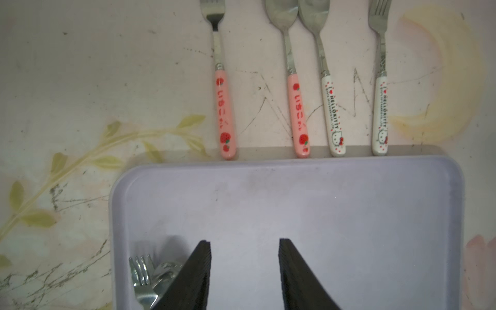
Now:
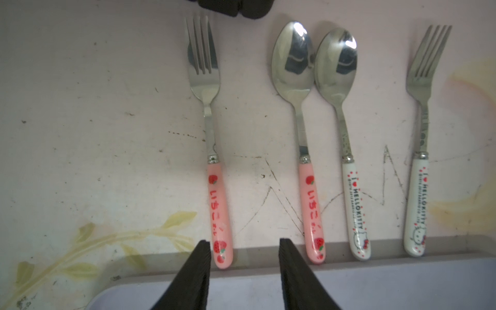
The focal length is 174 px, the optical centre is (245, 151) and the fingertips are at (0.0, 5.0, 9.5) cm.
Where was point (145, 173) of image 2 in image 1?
[164, 81]
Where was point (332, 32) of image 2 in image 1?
out of view
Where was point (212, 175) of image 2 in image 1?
[219, 78]
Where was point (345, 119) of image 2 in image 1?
[323, 45]
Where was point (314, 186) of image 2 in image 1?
[299, 92]
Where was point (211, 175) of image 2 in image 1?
[218, 78]
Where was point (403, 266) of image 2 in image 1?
[371, 159]
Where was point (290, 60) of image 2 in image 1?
out of view
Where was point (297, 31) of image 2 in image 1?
out of view
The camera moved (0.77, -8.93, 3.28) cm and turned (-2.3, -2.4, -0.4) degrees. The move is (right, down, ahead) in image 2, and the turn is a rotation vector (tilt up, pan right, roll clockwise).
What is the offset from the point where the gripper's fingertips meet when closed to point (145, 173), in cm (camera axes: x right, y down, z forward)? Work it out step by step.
In image 1: (164, 81)
Lens distortion: small
Without the rotation = (164, 81) rotated by (2.3, 2.4, 0.4) degrees = (172, 74)
Parallax in y = 74 - 173 = -99 px
Pixels from centre = 74 - 151 = -77 px
Depth = (focal length · move down - pixels from centre · move ahead) / parallax = (174 · (-8.93) - (-77) · 3.28) / (-99) = (-1553.82 - (-252.56)) / (-99) = -1301.26 / (-99) = 13.1 cm
Right of the camera = (x - centre x) · depth / focal length = (145 - 245) · 13.1 / 174 = -7.5 cm
Down from the camera = (y - centre y) · depth / focal length = (173 - 151) · 13.1 / 174 = 1.7 cm
Offset = (right, down, depth) - fingertips = (-7.5, 1.7, 13.1) - (0.0, 5.0, 9.5) = (-7.5, -3.3, 3.6) cm
Would the fingertips close on that exact spot? no
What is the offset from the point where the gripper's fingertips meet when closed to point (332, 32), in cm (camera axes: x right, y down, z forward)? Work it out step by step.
In image 1: out of view, so can't triangulate
Estimated depth ≈ 12.8 cm
Right of the camera ≈ 6.4 cm
Down from the camera ≈ -8.2 cm
Offset = (right, down, depth) - fingertips = (6.4, -8.2, 12.8) - (0.0, 5.0, 9.5) = (6.4, -13.2, 3.3) cm
Would the fingertips close on that exact spot? no
